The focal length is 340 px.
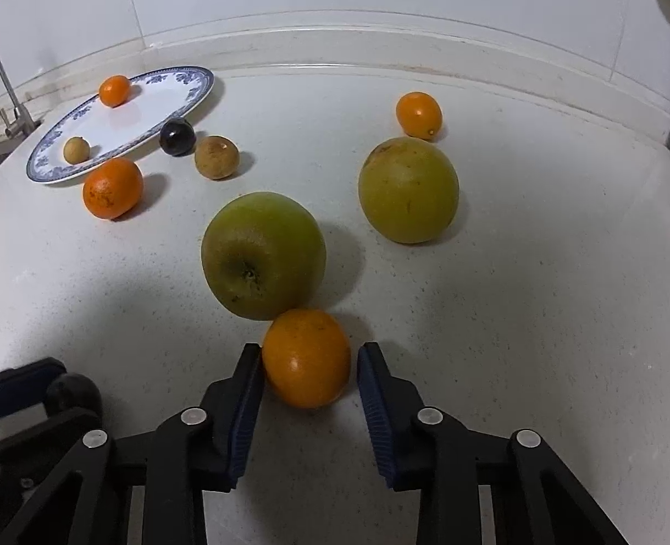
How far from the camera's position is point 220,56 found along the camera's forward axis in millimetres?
323

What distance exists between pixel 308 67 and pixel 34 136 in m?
0.392

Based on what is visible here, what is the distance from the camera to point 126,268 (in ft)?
0.526

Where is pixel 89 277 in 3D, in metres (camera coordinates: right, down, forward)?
(-0.139, 0.004, 0.157)

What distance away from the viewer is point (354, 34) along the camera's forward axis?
0.289m

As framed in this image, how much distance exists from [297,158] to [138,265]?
0.120 m

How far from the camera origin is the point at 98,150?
0.778 feet

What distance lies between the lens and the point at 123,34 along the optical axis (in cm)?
30.3

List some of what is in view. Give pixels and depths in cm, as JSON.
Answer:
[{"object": "orange", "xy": [306, 356], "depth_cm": 10.3}, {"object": "green apple", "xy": [263, 260], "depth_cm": 11.2}]

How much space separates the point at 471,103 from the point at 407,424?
0.292 m

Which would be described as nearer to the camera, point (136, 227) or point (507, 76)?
point (136, 227)

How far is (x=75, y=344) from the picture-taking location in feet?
0.432

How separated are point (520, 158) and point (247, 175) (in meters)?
0.197

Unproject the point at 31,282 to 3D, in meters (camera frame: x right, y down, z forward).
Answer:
(-0.197, 0.009, 0.154)

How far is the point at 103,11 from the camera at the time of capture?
0.268 m

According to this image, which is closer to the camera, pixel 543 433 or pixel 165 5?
pixel 543 433

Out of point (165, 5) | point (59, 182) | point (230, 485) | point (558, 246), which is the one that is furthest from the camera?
point (165, 5)

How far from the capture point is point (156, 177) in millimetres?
208
